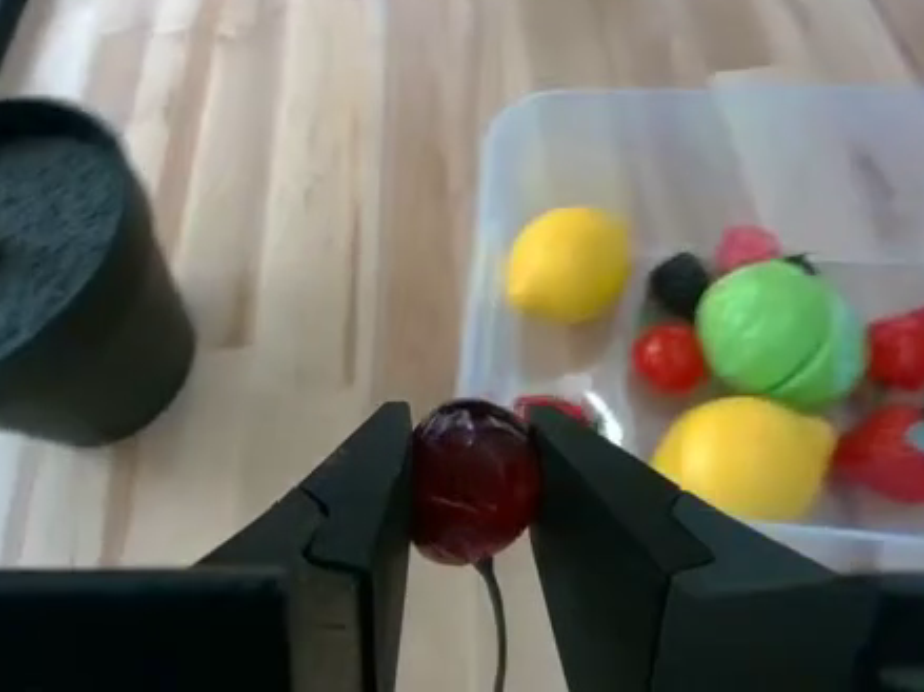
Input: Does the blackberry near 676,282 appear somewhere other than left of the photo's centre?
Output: yes
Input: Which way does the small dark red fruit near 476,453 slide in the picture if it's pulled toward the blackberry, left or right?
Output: right
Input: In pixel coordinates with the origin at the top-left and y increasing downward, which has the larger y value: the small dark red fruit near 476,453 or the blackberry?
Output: the small dark red fruit
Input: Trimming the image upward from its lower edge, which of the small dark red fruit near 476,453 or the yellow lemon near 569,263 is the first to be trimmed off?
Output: the small dark red fruit
